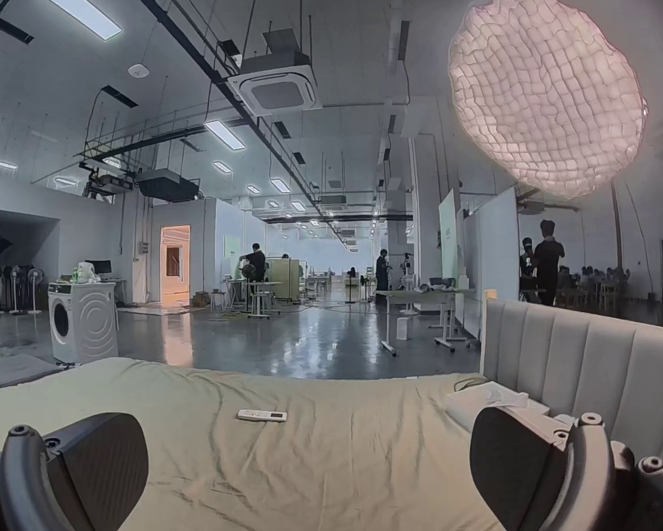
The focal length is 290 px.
| the spot at pixel (x=199, y=289) depth | 23.3 feet. |
| the spot at pixel (x=115, y=131) camera distance | 19.1 feet. |
| the spot at pixel (x=261, y=325) depth value | 17.1 feet. |
| depth to the spot at pixel (x=300, y=150) | 26.1 feet. |
| further back: the spot at pixel (x=518, y=268) or the spot at pixel (x=477, y=341) | The spot at pixel (x=477, y=341). |
